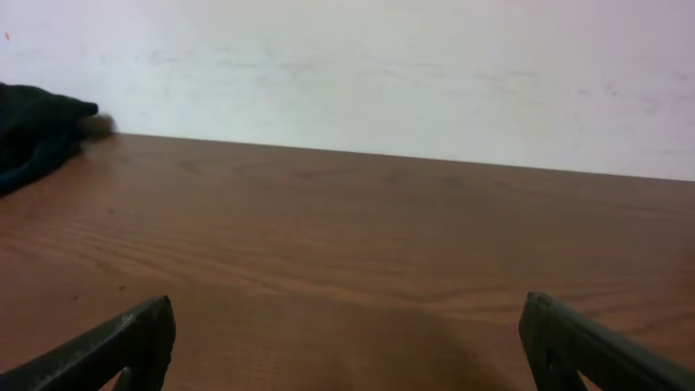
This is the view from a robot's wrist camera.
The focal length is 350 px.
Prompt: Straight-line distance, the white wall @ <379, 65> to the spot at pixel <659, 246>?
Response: ~43.6 cm

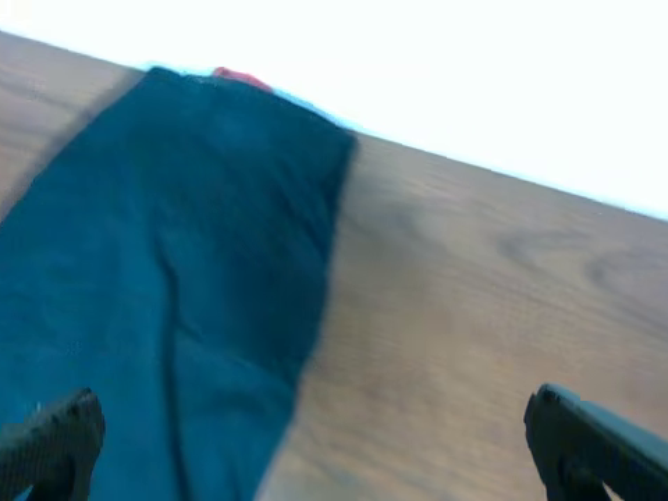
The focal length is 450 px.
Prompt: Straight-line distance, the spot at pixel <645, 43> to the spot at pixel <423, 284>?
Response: ~26.2 cm

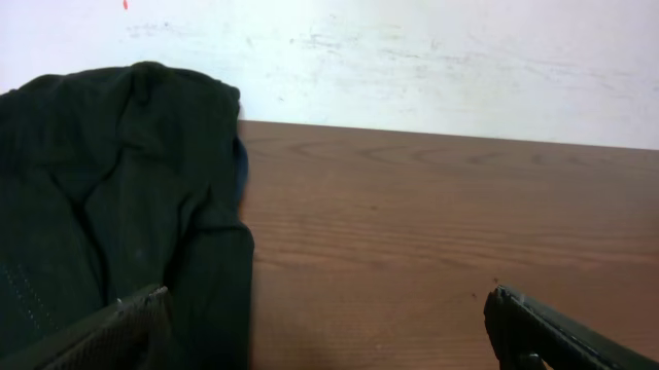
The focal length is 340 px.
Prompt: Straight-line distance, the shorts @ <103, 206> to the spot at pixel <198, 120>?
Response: ~14.8 cm

